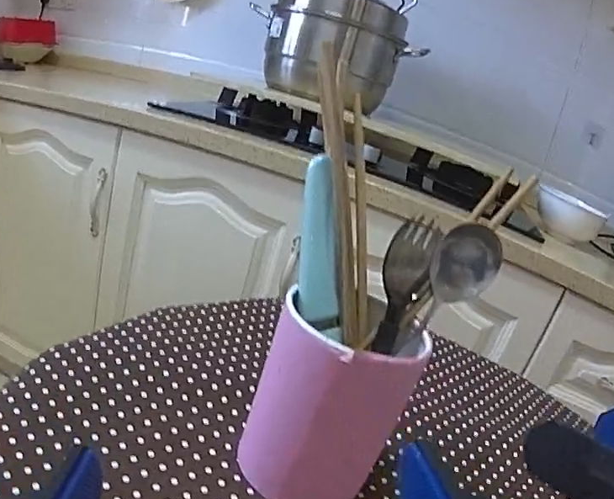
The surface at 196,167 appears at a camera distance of 94.5 centimetres.
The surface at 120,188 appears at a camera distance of 100.7 centimetres.
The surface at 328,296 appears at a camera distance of 29.5 centimetres.
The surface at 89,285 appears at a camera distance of 110.7 centimetres.
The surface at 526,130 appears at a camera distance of 125.2 centimetres.
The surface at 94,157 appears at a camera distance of 100.7 centimetres.
